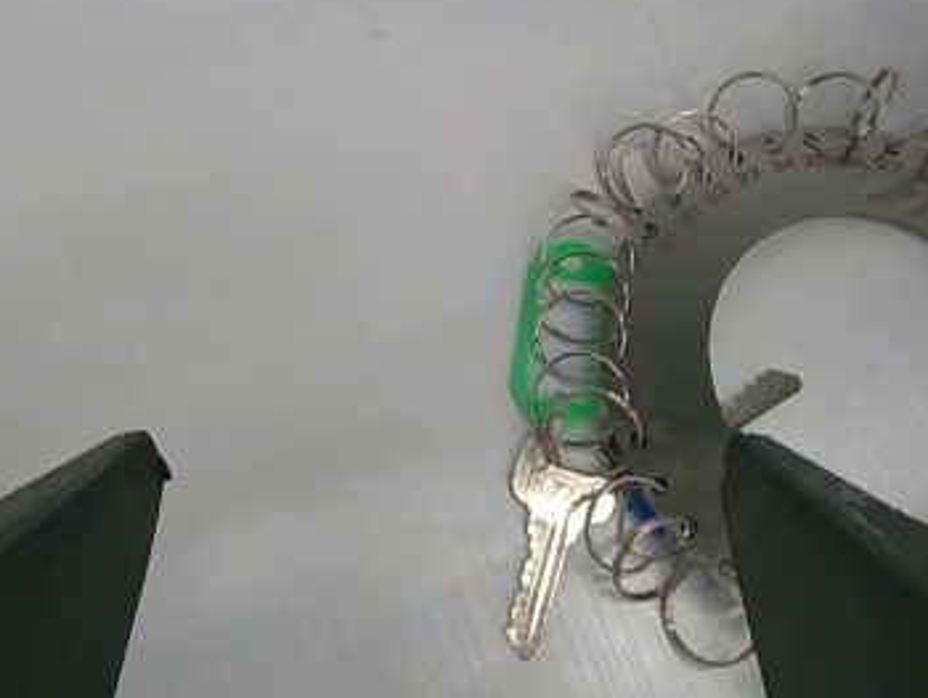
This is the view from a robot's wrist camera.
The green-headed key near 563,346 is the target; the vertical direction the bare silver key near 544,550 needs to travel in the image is up.
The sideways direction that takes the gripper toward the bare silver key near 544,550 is right.
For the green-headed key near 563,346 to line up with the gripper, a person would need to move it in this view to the left.
